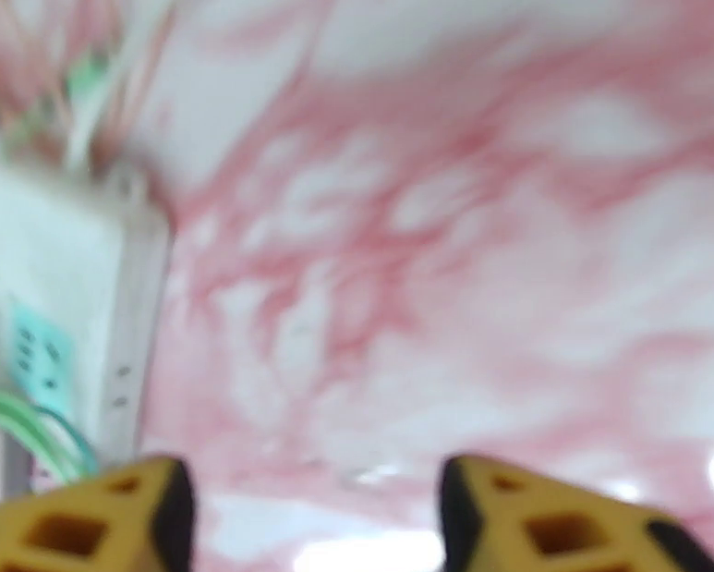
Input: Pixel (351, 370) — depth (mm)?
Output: Approx. 187mm
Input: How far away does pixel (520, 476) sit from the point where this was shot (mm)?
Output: Approx. 85mm
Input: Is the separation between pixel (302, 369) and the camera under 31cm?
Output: Yes
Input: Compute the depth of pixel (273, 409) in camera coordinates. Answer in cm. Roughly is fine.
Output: Approx. 20cm
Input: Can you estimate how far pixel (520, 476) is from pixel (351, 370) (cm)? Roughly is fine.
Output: Approx. 10cm
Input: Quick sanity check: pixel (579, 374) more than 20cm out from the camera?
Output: No
